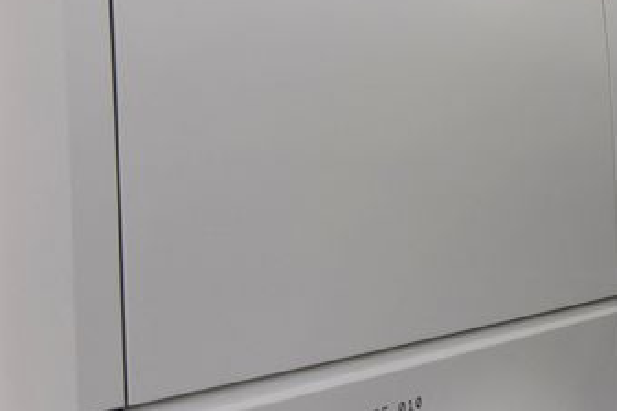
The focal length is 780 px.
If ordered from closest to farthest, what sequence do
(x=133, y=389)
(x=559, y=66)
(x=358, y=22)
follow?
1. (x=133, y=389)
2. (x=358, y=22)
3. (x=559, y=66)

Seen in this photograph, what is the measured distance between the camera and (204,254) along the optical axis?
48.4 inches

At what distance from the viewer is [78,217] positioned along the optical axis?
110 centimetres

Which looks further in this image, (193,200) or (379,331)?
(379,331)

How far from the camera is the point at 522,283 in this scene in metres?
1.77

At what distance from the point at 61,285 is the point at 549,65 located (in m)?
1.27

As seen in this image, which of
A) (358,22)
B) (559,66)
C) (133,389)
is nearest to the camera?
(133,389)

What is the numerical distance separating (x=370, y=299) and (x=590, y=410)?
87 cm

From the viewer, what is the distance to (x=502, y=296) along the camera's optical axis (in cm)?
172

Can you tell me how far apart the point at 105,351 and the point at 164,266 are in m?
0.14

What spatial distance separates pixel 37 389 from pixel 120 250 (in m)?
0.21

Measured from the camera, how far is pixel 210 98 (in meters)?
1.24

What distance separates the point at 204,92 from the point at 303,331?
44cm

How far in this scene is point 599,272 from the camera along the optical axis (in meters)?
1.98

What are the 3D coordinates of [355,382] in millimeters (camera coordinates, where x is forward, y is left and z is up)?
(1431, -90, -326)

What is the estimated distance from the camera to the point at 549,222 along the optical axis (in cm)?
183

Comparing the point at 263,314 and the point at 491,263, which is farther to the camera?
the point at 491,263

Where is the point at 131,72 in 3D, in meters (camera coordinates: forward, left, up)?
(1.15, 0.25, 0.19)

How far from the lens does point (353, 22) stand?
1429 millimetres

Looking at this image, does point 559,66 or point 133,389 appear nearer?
point 133,389

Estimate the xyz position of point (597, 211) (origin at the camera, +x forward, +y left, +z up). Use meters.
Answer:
(1.97, -0.76, -0.02)

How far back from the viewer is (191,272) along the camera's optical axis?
1.21m

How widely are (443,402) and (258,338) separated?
50 cm
